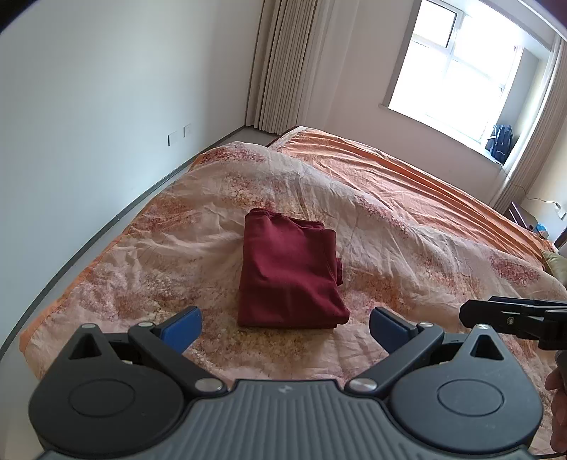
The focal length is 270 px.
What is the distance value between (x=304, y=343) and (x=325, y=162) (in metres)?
0.94

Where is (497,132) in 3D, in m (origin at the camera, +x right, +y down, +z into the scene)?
(2.385, -1.280, 2.069)

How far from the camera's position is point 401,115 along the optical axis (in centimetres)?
218.6

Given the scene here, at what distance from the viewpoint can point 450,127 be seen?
2276 millimetres

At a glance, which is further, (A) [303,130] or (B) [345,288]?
(A) [303,130]

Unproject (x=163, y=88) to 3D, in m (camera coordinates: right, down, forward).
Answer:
(-0.754, -0.951, 1.259)

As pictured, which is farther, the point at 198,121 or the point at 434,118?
the point at 434,118

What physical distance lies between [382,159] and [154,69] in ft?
4.60

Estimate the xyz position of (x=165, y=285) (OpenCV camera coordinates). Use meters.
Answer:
(-0.220, 0.073, 0.437)

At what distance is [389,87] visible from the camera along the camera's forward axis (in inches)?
81.18

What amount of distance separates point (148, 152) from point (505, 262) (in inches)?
75.46

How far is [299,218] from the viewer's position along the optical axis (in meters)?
0.63

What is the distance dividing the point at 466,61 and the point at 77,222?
352.4cm

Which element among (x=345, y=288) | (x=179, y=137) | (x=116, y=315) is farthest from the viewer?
(x=179, y=137)

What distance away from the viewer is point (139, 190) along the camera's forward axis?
4.863 feet

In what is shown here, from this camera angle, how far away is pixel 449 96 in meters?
2.06

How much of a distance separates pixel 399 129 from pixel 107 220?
102.14 inches

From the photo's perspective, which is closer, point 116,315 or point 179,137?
point 116,315

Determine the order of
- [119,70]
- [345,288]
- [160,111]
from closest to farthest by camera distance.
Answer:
[345,288]
[119,70]
[160,111]

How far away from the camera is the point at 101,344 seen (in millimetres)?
68

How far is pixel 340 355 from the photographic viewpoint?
1.415ft

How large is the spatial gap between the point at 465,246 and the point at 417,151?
1998mm

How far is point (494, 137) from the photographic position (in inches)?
83.15
